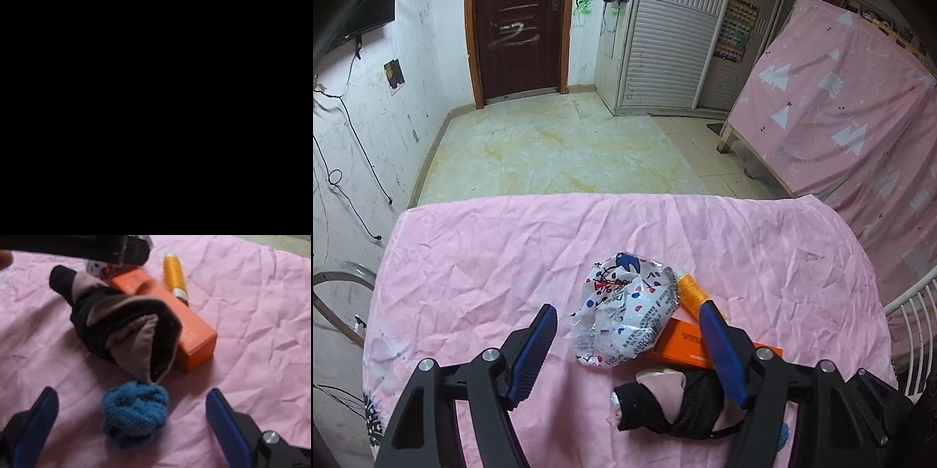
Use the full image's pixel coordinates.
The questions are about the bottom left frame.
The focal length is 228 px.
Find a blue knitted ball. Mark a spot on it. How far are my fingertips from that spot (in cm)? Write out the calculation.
Where the fingertips would meet: pixel (134, 397), depth ≈ 12.9 cm
Blue knitted ball: pixel (135, 416), depth ≈ 10.1 cm
Ahead = object depth - fingertip depth = 10.1 - 12.9 = -2.8 cm
Right of the fingertips ≈ 0.1 cm
Down from the fingertips ≈ 0.1 cm
Straight-line distance = √(ahead² + right² + down²) = √((-2.8)² + 0.1² + 0.1²) = 2.8 cm
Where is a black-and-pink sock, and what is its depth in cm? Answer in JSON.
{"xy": [124, 328], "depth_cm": 11.4}
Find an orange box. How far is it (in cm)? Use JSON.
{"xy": [196, 331], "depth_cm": 12.7}
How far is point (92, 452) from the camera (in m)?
0.12
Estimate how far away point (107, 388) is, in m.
0.14
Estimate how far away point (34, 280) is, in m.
0.23
